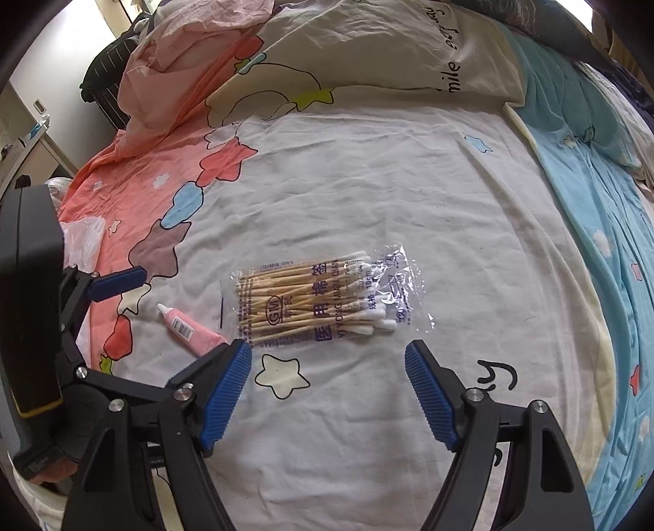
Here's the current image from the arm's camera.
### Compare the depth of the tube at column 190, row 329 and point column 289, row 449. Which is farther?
the tube at column 190, row 329

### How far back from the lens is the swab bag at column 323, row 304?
0.148 m

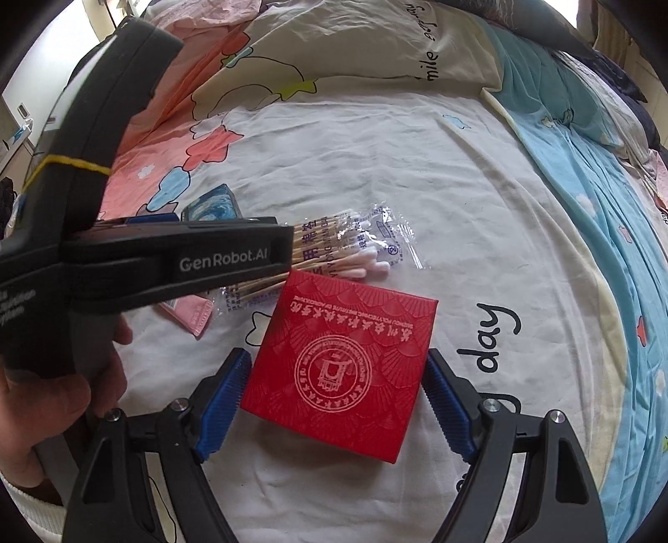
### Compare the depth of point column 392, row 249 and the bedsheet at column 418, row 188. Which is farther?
the bedsheet at column 418, row 188

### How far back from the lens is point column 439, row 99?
0.239 m

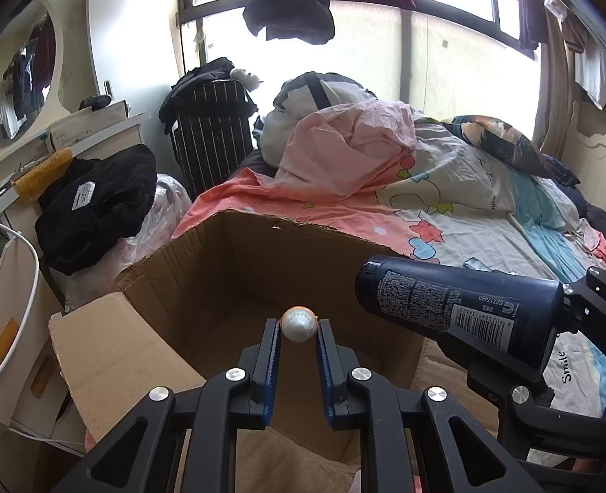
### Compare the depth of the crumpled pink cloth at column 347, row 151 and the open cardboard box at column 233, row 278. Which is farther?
the crumpled pink cloth

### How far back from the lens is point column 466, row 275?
0.095 m

